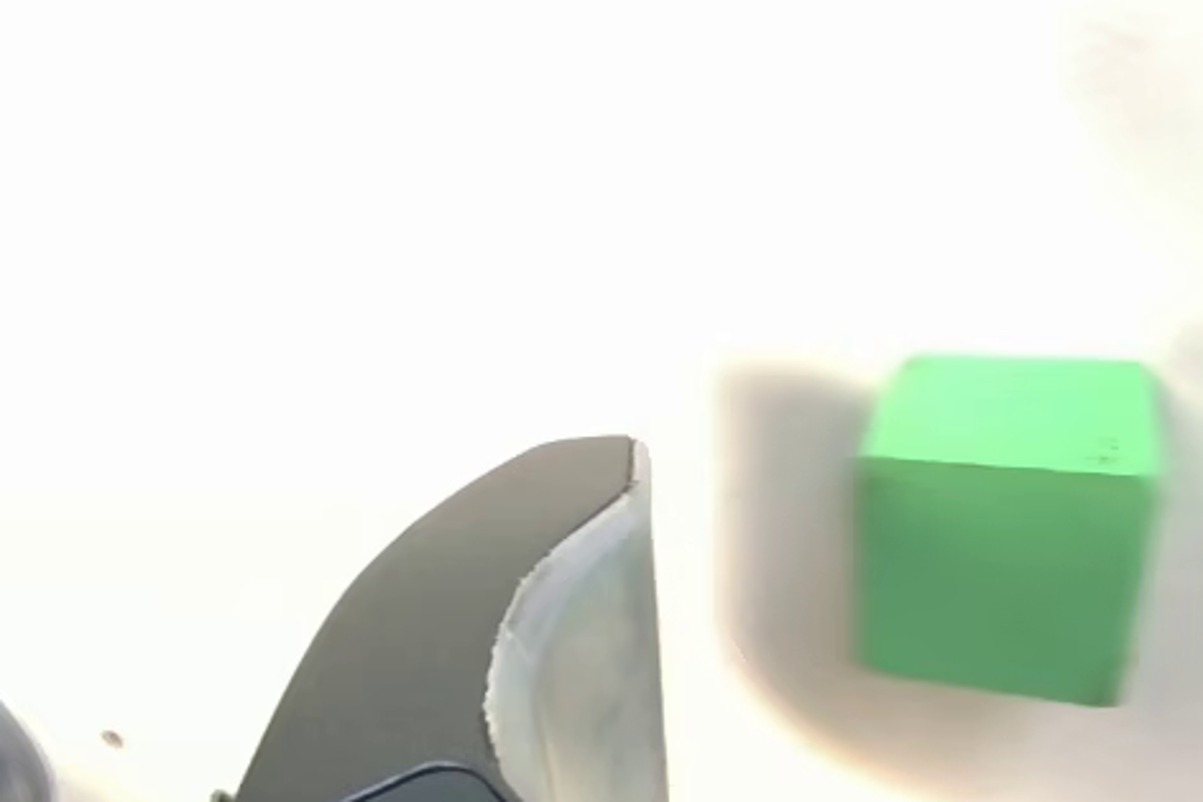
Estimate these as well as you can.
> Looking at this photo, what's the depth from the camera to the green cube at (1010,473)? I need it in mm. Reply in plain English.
The distance from the camera to the green cube at (1010,473) is 139 millimetres.
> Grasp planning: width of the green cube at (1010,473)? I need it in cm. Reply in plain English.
A grasp on the green cube at (1010,473) requires a jaw opening of about 4.0 centimetres.
